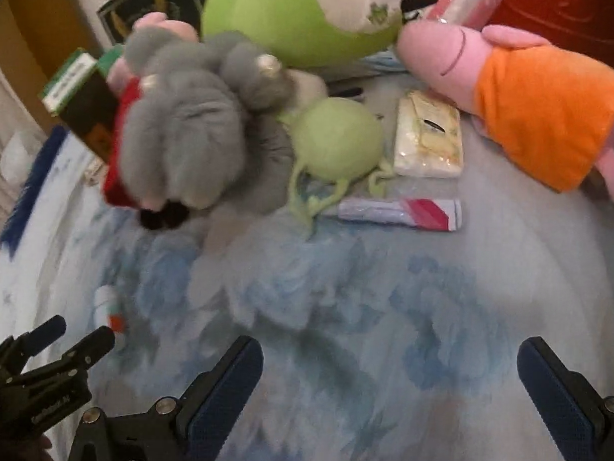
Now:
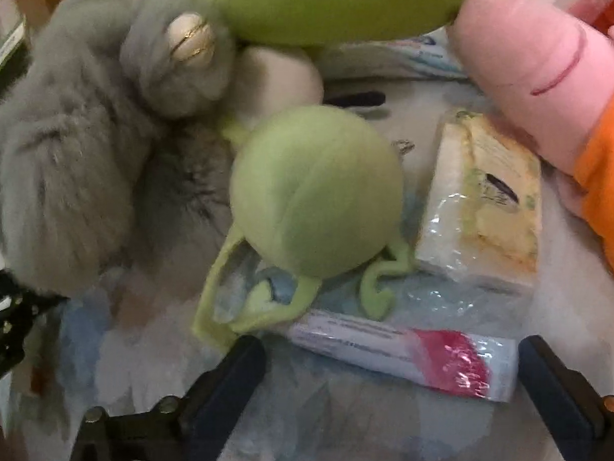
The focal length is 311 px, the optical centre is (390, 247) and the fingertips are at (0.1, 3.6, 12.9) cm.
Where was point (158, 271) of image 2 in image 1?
[248, 197]
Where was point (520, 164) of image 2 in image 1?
[444, 113]
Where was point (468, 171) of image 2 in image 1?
[414, 120]
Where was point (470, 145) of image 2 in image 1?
[414, 107]
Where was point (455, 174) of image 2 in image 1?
[408, 123]
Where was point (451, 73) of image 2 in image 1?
[397, 68]
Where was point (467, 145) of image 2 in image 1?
[412, 107]
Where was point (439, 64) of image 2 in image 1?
[390, 63]
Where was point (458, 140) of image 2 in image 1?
[408, 105]
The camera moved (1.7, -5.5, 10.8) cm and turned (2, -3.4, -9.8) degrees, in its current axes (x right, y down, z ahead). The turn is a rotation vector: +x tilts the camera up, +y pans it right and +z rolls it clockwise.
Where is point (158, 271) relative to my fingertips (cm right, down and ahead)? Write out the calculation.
Match in image 1: (248, 197)
Lens distortion: too large to triangulate
Depth by eye ≈ 12.5 cm
Right of the camera ≈ -11.7 cm
Down from the camera ≈ 1.2 cm
From the fingertips = (right, down, depth) − fingertips = (-11.7, 1.2, 12.5) − (0.1, 3.6, 12.9) = (-11.8, -2.4, -0.4) cm
Between the fingers? no
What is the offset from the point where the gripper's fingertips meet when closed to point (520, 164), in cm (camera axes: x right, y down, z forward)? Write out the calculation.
Match in image 1: (444, 113)
Lens distortion: significant, but it mostly cancels in the depth
Corrected for the turn = (444, 113) rotated by (-2, 3.4, 9.8) degrees = (484, 136)
Shift in x = 484 − 520 = -36 px
Pixels from centre = 484 − 390 = 94 px
Depth = (focal length × move right − pixels from centre × move ahead) ÷ shift = (311 × 1.7 − 94 × 10.8) ÷ (-36) = (528.7 − 1015.2) ÷ (-36) = -486.5 ÷ (-36) = 13.5 cm
Right of the camera ≈ 6.2 cm
Down from the camera ≈ -4.0 cm
From the fingertips = (right, down, depth) − fingertips = (6.2, -4.0, 13.5) − (0.1, 3.6, 12.9) = (6.1, -7.6, 0.6) cm
Between the fingers? no
